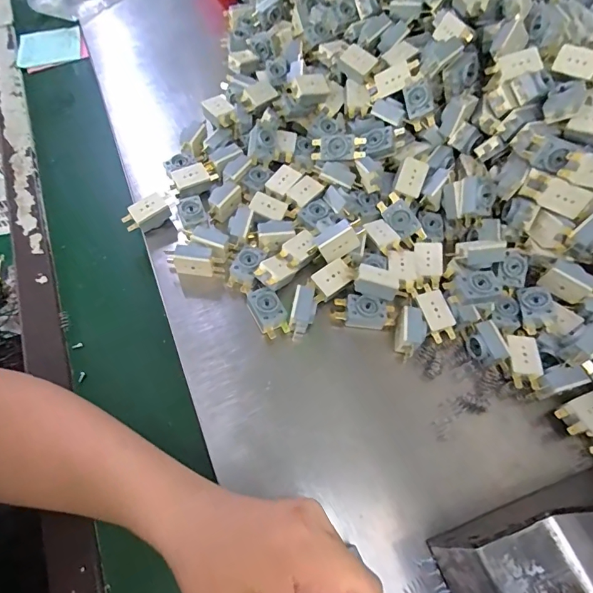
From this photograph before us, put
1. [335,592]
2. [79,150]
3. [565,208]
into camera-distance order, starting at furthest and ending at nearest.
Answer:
[79,150]
[565,208]
[335,592]

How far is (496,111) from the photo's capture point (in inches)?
17.17

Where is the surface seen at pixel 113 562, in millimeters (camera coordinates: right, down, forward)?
(-142, 206, 302)

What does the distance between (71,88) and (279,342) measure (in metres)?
0.51

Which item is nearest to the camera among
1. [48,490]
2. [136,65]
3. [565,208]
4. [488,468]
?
[48,490]

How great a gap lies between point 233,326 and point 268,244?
96 millimetres

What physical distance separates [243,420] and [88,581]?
16.4cm

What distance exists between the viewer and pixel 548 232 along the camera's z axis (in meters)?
0.41

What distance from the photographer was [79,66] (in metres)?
0.62

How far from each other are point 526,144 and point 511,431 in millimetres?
272

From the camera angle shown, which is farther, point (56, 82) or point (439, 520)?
point (56, 82)

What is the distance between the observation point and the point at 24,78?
603mm

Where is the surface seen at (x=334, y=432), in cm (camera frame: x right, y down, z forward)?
(3.2, 11.6, 34.8)

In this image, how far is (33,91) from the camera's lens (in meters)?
0.59

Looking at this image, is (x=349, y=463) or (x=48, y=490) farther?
(x=349, y=463)

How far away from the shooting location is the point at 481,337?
38.7cm

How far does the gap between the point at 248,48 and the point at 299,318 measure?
434 millimetres

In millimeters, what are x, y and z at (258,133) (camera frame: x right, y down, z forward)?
(-43, -182, 468)

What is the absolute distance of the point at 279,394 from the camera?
14.06 inches

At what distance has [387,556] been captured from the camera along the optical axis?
1.009 ft

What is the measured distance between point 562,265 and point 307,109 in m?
0.32

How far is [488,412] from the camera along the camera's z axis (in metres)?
0.38

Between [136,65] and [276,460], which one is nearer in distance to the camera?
[276,460]
